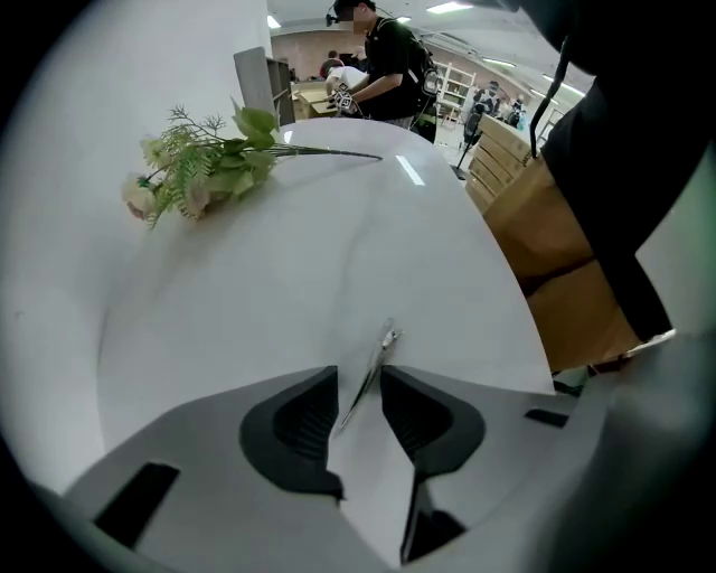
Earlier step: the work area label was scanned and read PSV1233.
distance camera the spot at (213, 353)
Report lengths in centimeters. Write numbers in words. ten centimetres
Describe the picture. A gripper with two black fingers is over a thin, shiny object on a white surface, with a bunch of flowers lying further back and people and cardboard boxes in the room beyond.
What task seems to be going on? The gripper seems to be picking up or putting down a thin, shiny object on the table.
how far away is the thin silvery makeup stick located at (385, 343) from the camera in this shot
Report lengths in centimeters. Write numbers in words. twelve centimetres
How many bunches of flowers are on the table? There is one bunch of flowers on the table.
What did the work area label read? It read PSV1233.
